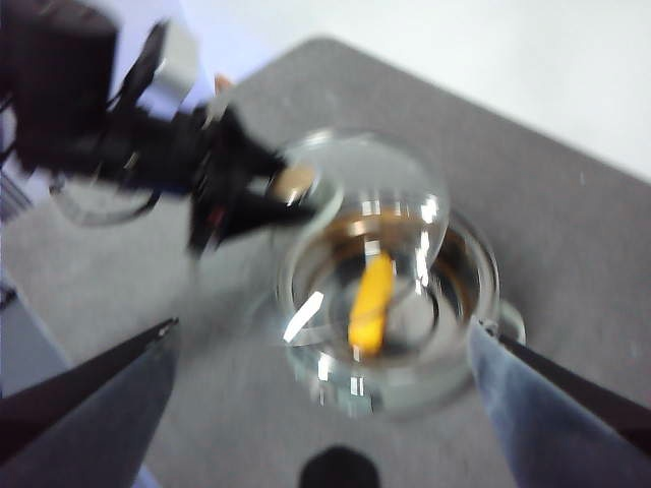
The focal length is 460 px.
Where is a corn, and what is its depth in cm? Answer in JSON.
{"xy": [371, 303], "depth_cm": 53.3}
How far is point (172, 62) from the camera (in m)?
0.35
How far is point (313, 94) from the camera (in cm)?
90.1
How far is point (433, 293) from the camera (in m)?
0.58
